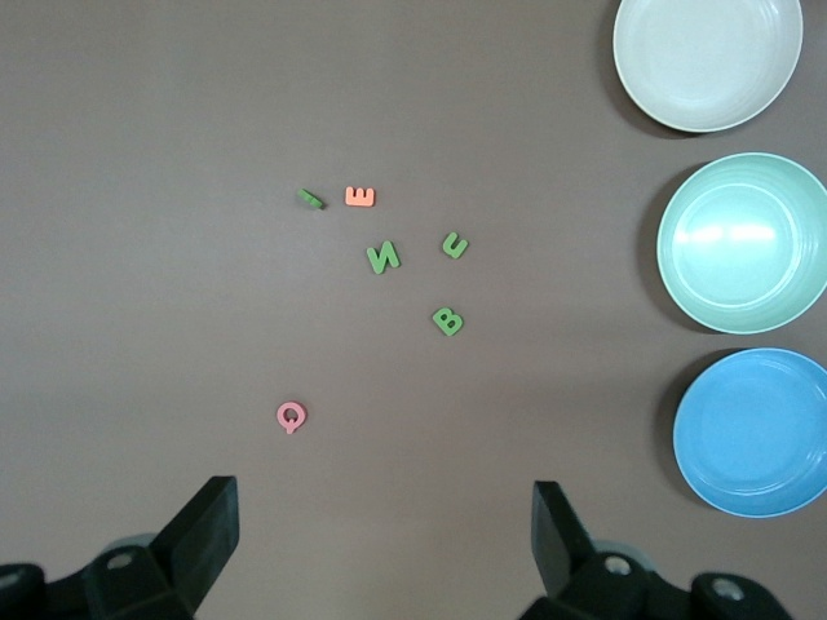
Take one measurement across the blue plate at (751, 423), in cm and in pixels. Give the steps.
Physical size ≈ 19.4 cm
Opposite edges: (750, 350), (750, 516)
Size in the image = 516 − 350 = 166 px
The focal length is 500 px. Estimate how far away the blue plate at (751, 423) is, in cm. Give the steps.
Depth = focal length × physical size / size in the image = 500 × 19.4 / 166 = 58.4 cm
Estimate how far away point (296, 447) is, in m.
0.606
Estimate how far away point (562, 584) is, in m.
0.116
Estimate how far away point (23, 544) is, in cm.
62.8
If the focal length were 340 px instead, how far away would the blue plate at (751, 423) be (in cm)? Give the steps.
Depth = focal length × physical size / size in the image = 340 × 19.4 / 166 = 39.7 cm
